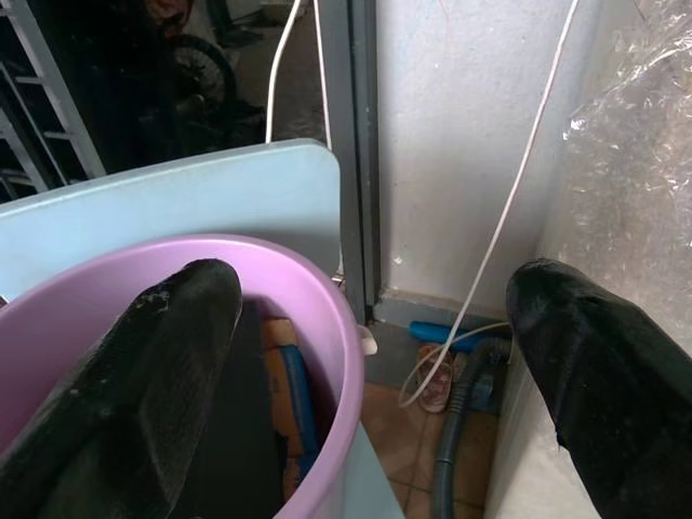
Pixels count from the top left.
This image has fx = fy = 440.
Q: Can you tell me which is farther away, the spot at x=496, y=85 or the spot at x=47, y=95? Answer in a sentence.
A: Depth comparison of the spot at x=496, y=85 and the spot at x=47, y=95: the farther is the spot at x=47, y=95.
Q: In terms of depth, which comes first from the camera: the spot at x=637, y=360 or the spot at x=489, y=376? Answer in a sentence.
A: In the comparison between the spot at x=637, y=360 and the spot at x=489, y=376, the closer to the camera is the spot at x=637, y=360.
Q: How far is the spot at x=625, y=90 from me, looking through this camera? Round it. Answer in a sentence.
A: The depth of the spot at x=625, y=90 is 20cm.
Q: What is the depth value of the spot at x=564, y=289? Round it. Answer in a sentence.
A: The depth of the spot at x=564, y=289 is 8cm.
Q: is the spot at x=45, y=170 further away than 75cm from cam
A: Yes
